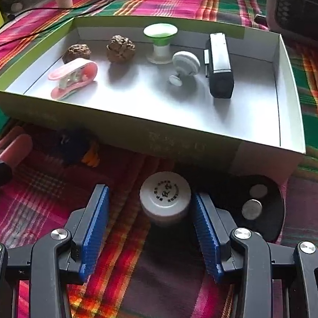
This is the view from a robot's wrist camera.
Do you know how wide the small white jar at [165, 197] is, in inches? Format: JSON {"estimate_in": 1.0}
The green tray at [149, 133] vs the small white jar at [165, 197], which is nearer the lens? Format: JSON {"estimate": "small white jar"}
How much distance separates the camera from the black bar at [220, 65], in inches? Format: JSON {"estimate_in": 6.4}
